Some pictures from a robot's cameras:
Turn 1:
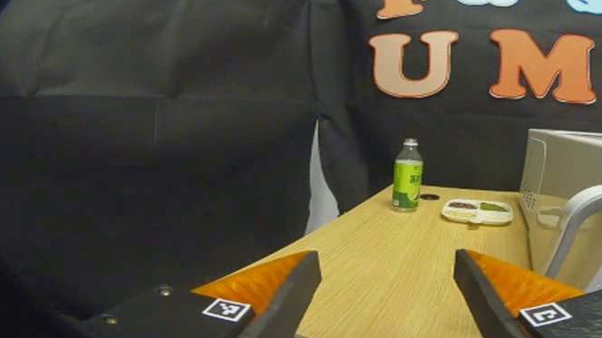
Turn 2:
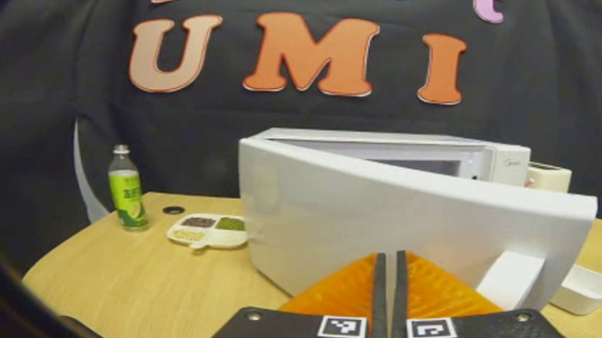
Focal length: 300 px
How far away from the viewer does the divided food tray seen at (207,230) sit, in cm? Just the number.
63.3
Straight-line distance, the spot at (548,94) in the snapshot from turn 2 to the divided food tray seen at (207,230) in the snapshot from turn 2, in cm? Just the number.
140.1
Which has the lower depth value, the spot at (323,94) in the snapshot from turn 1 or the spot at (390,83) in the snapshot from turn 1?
spot at (390,83) in the snapshot from turn 1
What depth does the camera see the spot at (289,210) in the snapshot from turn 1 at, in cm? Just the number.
123.7
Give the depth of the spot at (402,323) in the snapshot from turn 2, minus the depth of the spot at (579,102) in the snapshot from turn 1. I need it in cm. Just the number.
-53.9
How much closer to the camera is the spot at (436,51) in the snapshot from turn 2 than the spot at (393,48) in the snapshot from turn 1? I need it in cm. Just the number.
15.3
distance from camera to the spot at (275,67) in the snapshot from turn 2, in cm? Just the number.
87.3
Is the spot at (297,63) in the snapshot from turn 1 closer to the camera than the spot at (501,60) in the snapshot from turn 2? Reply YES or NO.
NO
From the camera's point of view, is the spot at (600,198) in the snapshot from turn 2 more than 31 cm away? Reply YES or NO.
YES
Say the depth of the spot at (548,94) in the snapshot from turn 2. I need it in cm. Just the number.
88.4
